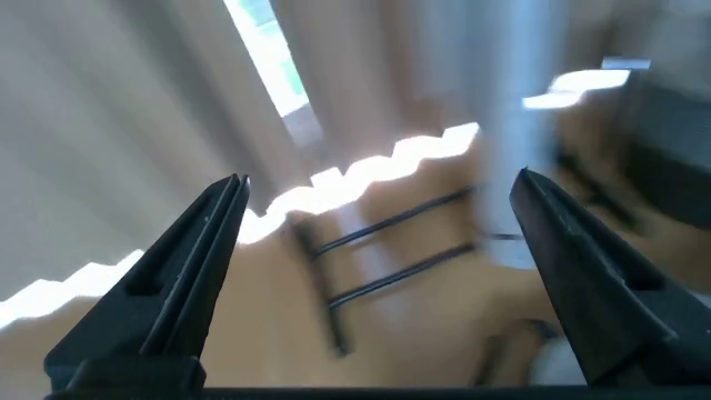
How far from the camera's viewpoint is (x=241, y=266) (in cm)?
101.5

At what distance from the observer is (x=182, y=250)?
0.455 feet

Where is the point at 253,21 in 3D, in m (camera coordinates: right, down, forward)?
(-0.190, -0.351, 0.711)

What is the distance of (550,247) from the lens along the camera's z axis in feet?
0.508

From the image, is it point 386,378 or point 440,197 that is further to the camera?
point 440,197

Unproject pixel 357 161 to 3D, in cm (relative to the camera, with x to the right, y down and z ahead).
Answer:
(1.8, -11.2, 105.5)

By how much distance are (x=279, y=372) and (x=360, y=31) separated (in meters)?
0.775

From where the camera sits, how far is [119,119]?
0.779m

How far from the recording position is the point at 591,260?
0.130 m

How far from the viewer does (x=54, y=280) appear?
1.063 metres

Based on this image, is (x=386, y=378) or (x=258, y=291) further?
(x=258, y=291)

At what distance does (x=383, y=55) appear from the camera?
83.5cm

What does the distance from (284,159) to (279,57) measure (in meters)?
0.287

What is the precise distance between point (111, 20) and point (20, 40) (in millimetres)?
159

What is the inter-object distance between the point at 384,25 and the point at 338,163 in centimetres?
39.1

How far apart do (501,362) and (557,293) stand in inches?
26.83

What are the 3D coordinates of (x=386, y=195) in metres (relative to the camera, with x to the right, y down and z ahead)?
(0.099, -0.015, 1.028)

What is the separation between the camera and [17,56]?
25.63 inches

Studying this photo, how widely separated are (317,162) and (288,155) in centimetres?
8.7

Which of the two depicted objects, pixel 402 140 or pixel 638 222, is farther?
pixel 402 140

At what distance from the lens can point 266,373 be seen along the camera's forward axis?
0.822m
